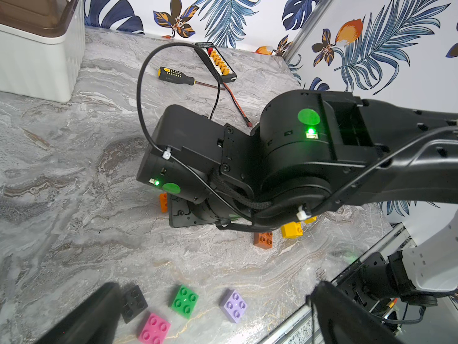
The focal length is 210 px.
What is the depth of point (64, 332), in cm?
6.4
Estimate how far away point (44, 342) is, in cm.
6.1
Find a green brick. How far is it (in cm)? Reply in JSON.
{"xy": [185, 301], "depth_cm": 30.9}
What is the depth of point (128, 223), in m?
0.34
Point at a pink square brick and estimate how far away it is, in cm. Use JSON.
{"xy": [156, 328], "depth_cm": 28.3}
